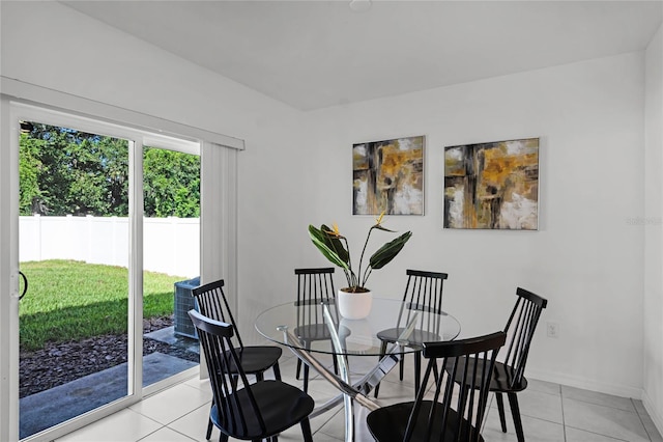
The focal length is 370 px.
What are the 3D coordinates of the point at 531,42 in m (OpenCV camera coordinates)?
(1.45, -1.30, 2.70)

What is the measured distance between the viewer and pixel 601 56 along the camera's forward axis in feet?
9.65

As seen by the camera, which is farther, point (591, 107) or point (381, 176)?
point (381, 176)

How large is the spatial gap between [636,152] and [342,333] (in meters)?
2.66

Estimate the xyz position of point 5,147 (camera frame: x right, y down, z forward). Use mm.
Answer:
(-1804, -404, 2061)

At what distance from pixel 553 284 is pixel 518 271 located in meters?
0.28

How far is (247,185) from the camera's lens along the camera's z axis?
3.56 m

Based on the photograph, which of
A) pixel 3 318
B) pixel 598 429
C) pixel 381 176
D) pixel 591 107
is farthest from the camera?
pixel 381 176

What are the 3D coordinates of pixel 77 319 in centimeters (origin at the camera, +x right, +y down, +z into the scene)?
(-169, 65, 248)

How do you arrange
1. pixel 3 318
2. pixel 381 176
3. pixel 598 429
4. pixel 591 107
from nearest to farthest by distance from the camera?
pixel 3 318, pixel 598 429, pixel 591 107, pixel 381 176

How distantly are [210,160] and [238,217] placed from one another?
59 centimetres

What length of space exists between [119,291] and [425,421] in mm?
2241

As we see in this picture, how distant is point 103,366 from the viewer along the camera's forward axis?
264 cm

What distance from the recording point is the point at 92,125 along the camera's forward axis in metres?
2.49

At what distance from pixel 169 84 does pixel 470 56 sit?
235 cm

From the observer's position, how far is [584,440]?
91.3 inches

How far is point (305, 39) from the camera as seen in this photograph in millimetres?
2680

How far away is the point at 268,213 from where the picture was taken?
3814 mm

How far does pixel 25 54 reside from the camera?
207 centimetres

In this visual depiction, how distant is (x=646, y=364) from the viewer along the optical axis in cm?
275

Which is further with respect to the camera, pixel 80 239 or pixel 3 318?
pixel 80 239

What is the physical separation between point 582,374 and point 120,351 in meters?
3.63

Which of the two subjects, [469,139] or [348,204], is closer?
[469,139]
